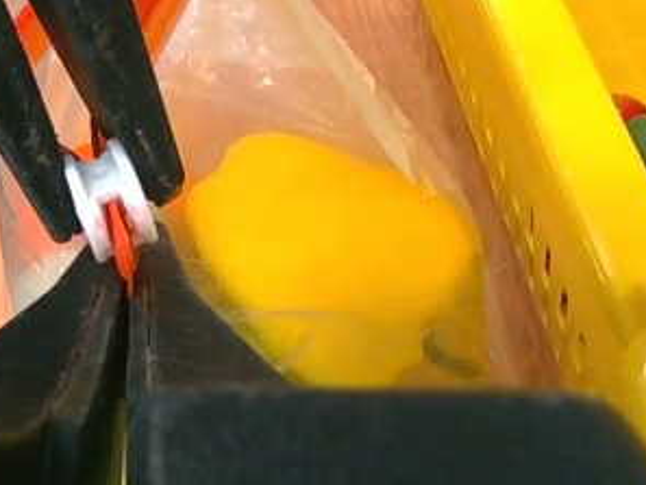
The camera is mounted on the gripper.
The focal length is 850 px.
Does the spot at pixel (503, 446) sit beyond the 7 centimeters mark from the camera?
Answer: no
depth of the spot at pixel (340, 238)
Answer: approximately 25 centimeters
Tell me how far into the scene the spot at pixel (351, 31) sits, measured from the camera.
Answer: approximately 45 centimeters
Does the spot at pixel (449, 238) appear deeper in the image than the spot at pixel (85, 81)?
Answer: yes
Work out whether the spot at pixel (625, 27) or the spot at pixel (38, 166) is the more distant one.
Answer: the spot at pixel (625, 27)
how far between the spot at pixel (340, 238) and the spot at pixel (503, 446)
Answer: approximately 21 centimeters
I'm wondering how far the spot at pixel (351, 31) is from the spot at pixel (38, 166).
Answer: approximately 35 centimeters
